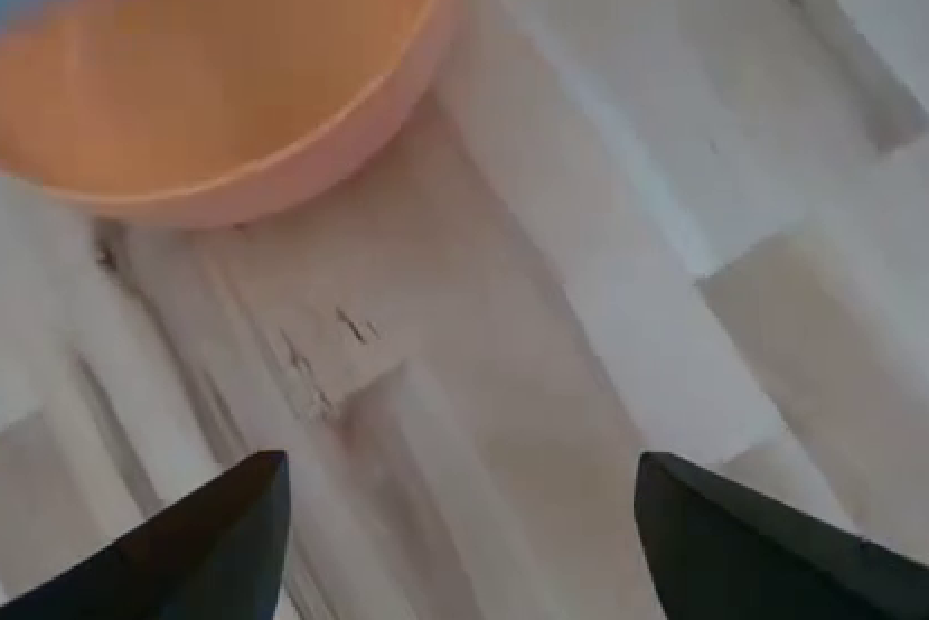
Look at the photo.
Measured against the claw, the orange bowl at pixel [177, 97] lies left.
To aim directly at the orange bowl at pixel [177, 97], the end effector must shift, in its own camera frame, up.
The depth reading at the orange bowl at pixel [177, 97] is 26.4 centimetres.
